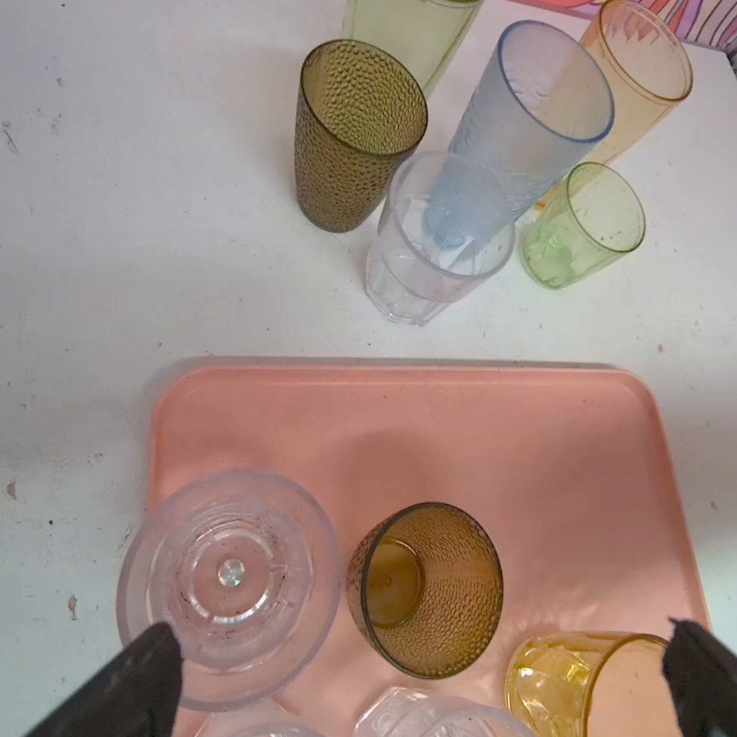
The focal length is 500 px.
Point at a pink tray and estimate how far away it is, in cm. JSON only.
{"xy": [539, 448], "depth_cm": 37.8}
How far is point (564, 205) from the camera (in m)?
0.363
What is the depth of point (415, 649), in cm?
26.1
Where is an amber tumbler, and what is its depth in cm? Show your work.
Pixel: (361, 123)
Opposite edges: (295, 131), (417, 143)
Size in the image = √((417 − 295)² + (143 − 131)²) = 123 px
Real size ≈ 7.8 cm
Distance from the camera = focal length × real size / size in the image = 500 × 7.8 / 123 = 31.7 cm
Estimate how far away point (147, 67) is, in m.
0.353
